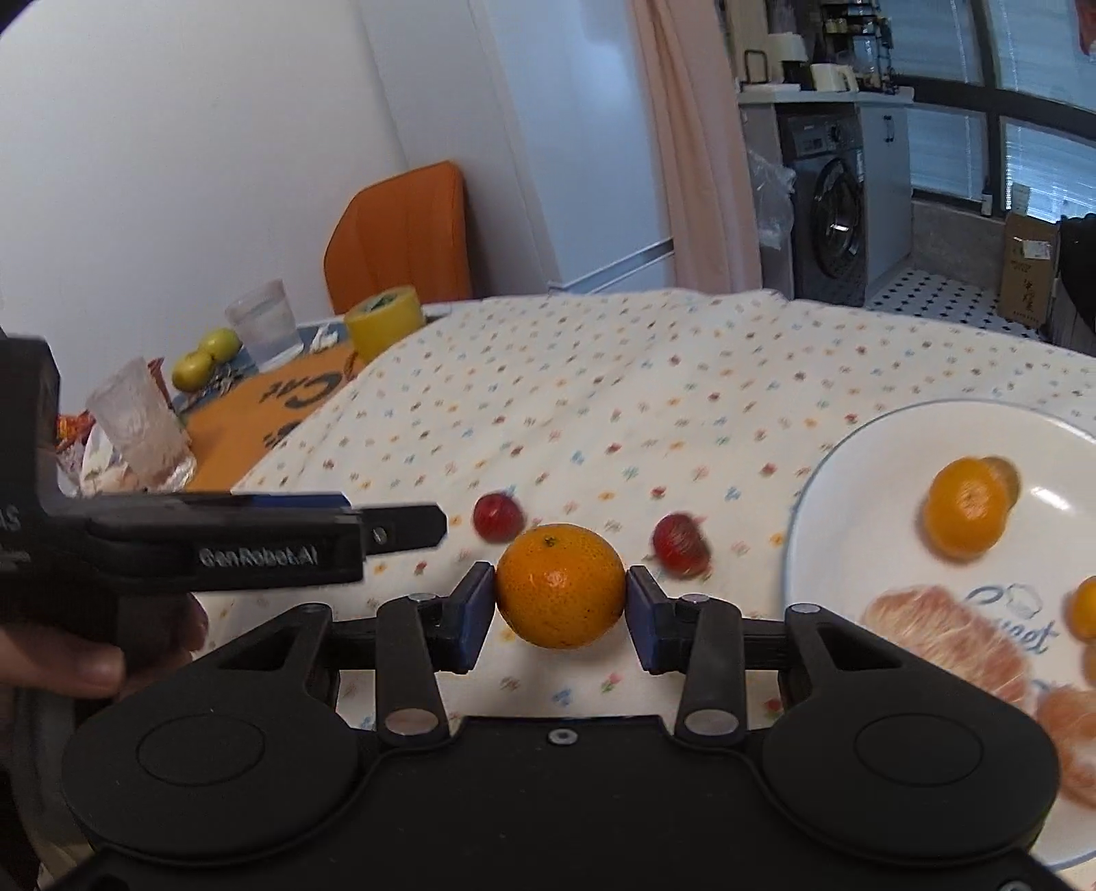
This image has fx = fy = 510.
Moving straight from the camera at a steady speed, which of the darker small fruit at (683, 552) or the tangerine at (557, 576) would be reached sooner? the tangerine
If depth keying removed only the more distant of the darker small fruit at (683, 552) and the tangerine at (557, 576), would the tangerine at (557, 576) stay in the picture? yes
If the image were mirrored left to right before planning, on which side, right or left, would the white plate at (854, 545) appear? left
